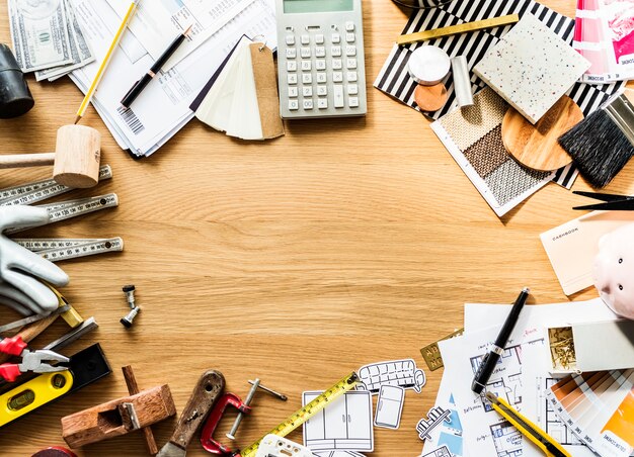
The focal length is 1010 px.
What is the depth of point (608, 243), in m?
1.155
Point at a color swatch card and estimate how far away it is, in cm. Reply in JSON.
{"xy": [488, 153], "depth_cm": 119.1}
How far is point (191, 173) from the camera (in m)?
1.196
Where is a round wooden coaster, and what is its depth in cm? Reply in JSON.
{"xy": [541, 135], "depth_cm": 118.7}
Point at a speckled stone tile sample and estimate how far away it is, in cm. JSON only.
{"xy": [531, 68], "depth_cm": 117.6}
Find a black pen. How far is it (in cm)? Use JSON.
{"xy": [498, 345], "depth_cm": 117.7}
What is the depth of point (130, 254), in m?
1.190
